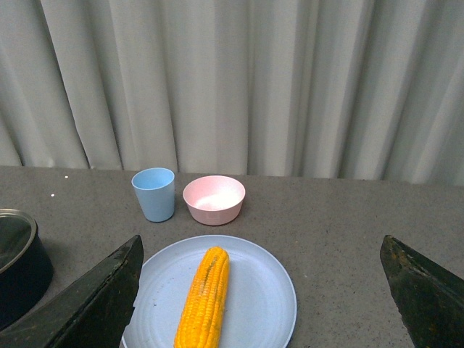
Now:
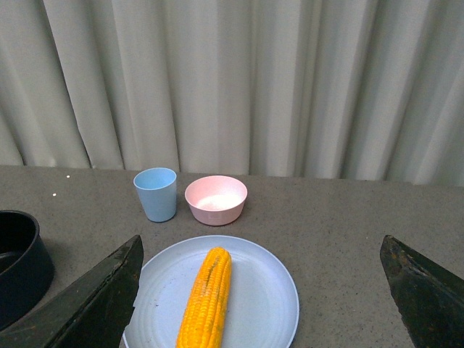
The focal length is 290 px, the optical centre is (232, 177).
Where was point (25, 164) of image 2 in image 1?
[23, 165]
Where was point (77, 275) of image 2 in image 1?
[76, 275]
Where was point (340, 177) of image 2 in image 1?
[338, 176]
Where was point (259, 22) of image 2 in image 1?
[257, 23]
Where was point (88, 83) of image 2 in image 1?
[86, 84]
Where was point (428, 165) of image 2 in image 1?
[425, 164]
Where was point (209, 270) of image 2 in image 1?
[207, 270]
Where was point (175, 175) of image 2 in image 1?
[173, 175]
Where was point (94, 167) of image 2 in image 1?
[92, 167]
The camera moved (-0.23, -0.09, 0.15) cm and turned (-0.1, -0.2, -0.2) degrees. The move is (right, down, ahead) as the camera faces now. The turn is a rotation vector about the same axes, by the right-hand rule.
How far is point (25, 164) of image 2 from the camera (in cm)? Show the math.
Same point in image 1: (23, 165)
Lens distortion: small
With the camera's turn undone = (23, 165) rotated by (0.1, 0.2, 0.2) degrees = (25, 164)
Disparity in x = 25 - 25 = 0 px, too small to triangulate
Depth by eye ≈ 78.3 cm
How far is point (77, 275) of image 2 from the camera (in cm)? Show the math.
Same point in image 1: (76, 275)
Lens distortion: small
With the camera's turn undone = (76, 275) rotated by (0.1, 0.2, 0.2) degrees = (77, 274)
Disparity in y = 274 - 275 = -1 px, too small to triangulate
Depth by eye ≈ 44.9 cm
